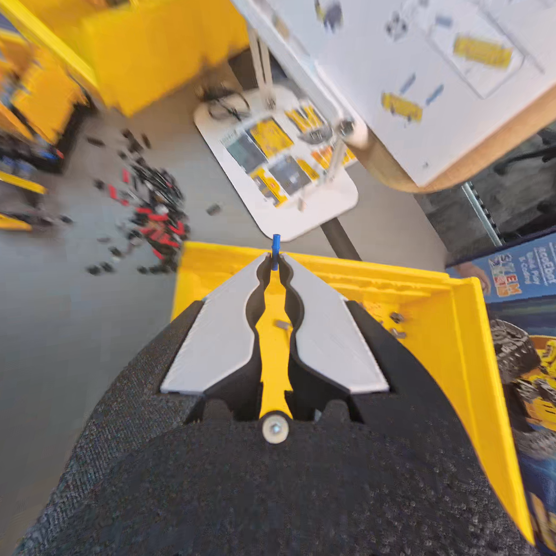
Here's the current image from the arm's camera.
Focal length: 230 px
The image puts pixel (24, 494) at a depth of 20.2 centimeters.
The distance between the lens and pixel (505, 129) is 12.4 centimeters.
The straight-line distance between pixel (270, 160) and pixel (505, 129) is 25.1 centimeters.
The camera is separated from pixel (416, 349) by 28.7 centimeters.
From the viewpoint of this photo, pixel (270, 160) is 32.2 centimeters away.
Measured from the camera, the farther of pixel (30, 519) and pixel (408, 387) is pixel (30, 519).
